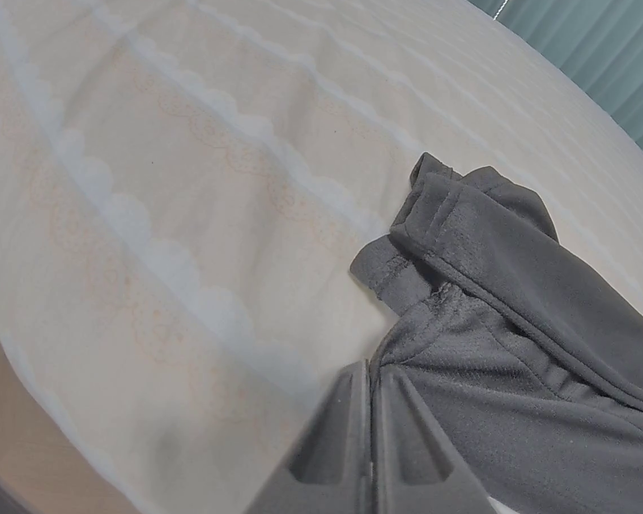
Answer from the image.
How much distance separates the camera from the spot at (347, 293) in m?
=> Around 0.123 m.
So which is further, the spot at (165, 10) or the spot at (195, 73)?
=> The spot at (165, 10).
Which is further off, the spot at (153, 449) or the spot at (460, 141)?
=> The spot at (460, 141).
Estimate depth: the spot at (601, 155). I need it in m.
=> Around 0.356 m.
